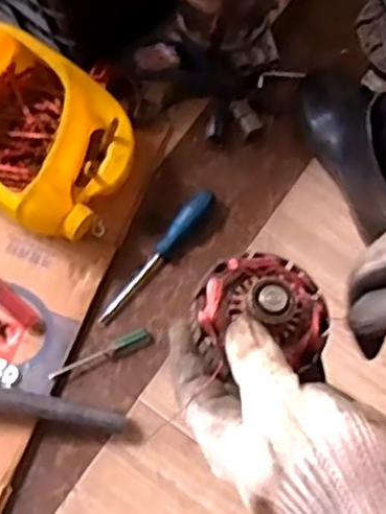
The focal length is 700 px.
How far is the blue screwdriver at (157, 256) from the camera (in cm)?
83.3
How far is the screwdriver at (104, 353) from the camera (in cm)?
80.9
